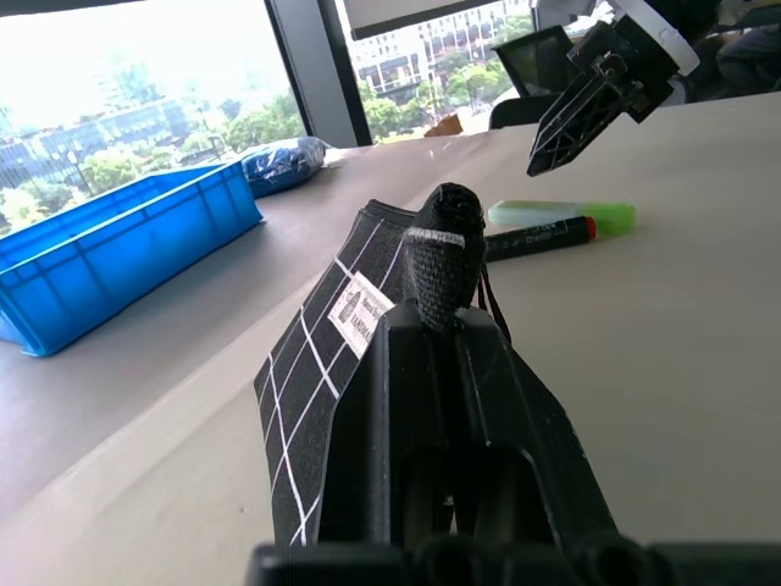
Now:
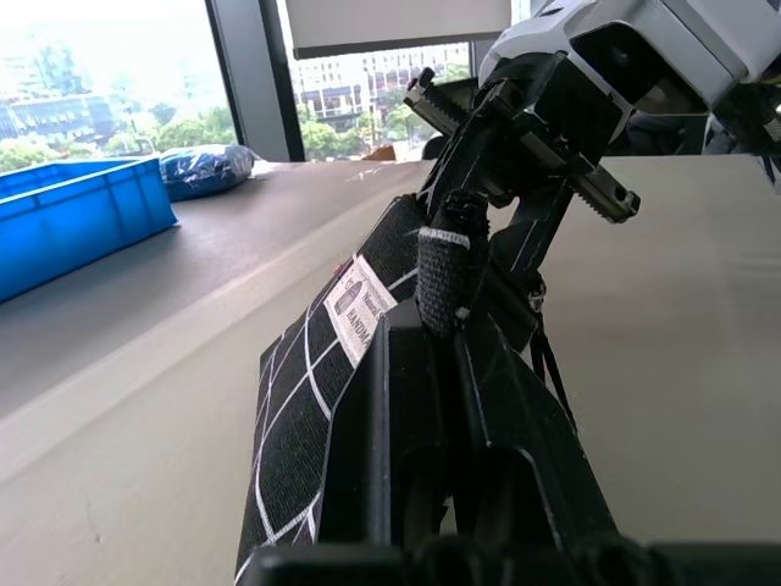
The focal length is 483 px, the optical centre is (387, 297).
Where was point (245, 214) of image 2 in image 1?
[325, 204]
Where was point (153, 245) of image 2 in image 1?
[244, 243]
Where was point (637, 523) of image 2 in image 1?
[751, 497]
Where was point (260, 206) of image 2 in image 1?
[337, 195]
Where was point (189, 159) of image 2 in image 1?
[267, 156]
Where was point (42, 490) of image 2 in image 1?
[193, 472]
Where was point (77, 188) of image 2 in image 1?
[175, 198]
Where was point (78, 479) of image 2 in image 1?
[221, 462]
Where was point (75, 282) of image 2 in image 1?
[182, 284]
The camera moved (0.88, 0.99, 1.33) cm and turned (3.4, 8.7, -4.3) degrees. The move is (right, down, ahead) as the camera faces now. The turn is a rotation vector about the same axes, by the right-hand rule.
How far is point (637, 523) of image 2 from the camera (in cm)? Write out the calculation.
In image 1: (751, 497)
Lens distortion: too large to triangulate
Estimated depth ≈ 14.9 cm
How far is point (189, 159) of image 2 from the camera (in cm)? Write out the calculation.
In image 1: (267, 156)
Lens distortion: small
With the camera's turn undone = (267, 156) rotated by (-3.4, -8.7, 4.3) degrees = (199, 169)
Disparity in x = 199 − 189 = 10 px
Pixels from centre = 199 − 387 = -188 px
Depth = (focal length × move right − pixels from centre × move ahead) / disparity = (483 × 0.88 − (-188) × 1.33) / 10 = (425.04 − (-250.04)) / 10 = 675.08 / 10 = 67.5 cm
